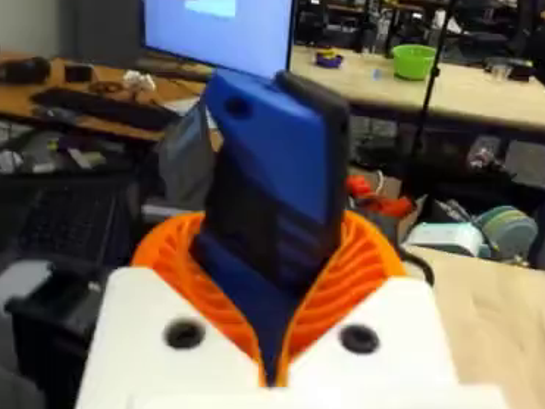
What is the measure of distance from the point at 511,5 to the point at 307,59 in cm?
467.6

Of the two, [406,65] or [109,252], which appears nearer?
[109,252]

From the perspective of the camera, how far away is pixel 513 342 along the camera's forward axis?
737mm

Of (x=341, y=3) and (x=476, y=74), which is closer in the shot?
(x=476, y=74)

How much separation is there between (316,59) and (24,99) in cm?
175.0

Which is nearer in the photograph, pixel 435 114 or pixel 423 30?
pixel 435 114

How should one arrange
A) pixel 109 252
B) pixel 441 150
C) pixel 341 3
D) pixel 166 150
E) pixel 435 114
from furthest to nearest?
pixel 341 3, pixel 441 150, pixel 435 114, pixel 166 150, pixel 109 252

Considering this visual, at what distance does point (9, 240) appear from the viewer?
797 millimetres

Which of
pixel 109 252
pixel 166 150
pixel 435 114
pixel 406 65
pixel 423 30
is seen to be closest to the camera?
pixel 109 252

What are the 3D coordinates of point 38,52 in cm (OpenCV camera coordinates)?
(-145.8, -95.0, 326.5)

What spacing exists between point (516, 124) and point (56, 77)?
214.4 cm

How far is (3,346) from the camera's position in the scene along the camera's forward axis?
0.373 metres

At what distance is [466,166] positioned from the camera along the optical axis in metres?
3.307

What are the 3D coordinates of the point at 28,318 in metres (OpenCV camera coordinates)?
(-0.161, 0.075, 0.352)

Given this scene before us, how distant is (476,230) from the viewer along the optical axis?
1.156 metres

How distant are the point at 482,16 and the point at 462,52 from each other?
69.7 centimetres

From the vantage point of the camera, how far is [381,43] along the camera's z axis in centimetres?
516.5

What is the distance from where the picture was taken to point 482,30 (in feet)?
21.798

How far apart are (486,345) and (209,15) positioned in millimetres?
1242

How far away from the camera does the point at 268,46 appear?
1.501 meters

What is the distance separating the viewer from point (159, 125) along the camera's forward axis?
157.1 cm

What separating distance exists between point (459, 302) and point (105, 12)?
320.0 cm

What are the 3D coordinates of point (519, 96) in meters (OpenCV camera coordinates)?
(1.457, -0.642, 3.209)
